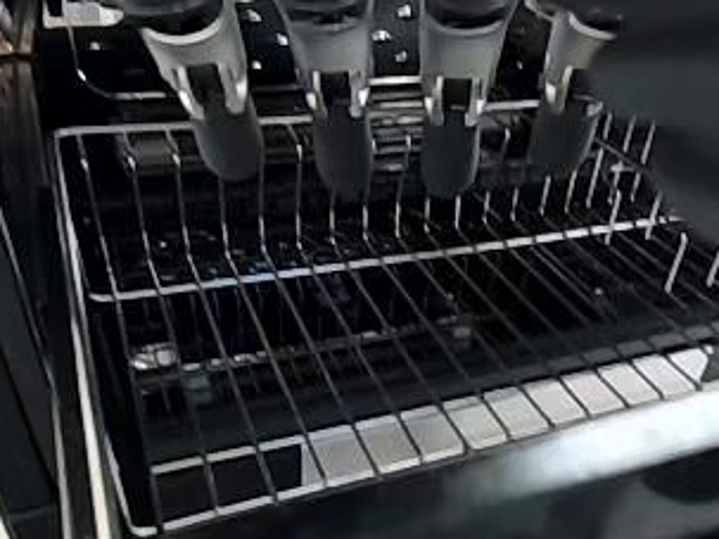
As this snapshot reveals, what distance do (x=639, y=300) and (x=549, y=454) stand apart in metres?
0.337

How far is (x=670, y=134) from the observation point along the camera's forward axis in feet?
0.208

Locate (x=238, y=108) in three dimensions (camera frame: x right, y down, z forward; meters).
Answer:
(-0.023, -0.031, 0.154)

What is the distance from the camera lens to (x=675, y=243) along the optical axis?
1.464 ft

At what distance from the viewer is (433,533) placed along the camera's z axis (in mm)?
96

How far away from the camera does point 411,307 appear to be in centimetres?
38.5

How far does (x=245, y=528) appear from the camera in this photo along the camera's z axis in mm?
92

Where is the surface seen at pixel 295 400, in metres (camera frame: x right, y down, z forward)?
(-0.029, 0.059, 0.332)

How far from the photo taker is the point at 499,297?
1.332ft

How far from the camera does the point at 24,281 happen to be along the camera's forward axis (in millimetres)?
298

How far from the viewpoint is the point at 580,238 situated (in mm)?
443

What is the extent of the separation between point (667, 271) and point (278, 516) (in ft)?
1.276

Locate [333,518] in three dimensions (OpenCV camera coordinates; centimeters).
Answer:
(-0.3, 3.2, 9.3)

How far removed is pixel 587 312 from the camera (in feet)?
1.321
